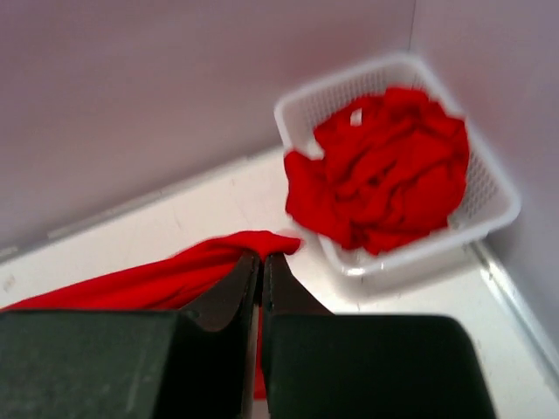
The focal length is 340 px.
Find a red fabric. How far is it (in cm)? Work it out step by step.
Pixel: (387, 183)
Edge pixels: (286, 207), (466, 139)
Span in pixels = √((466 − 286)² + (207 − 139)²) = 192 px
True span ≈ 28.1 cm
Distance = focal length × true span / span in pixels = 340 × 28.1 / 192 = 49.8 cm
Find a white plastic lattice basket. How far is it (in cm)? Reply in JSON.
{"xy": [490, 207], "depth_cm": 48.2}
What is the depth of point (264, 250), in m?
0.13
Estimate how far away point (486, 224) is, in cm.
43.9
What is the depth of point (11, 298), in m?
0.68
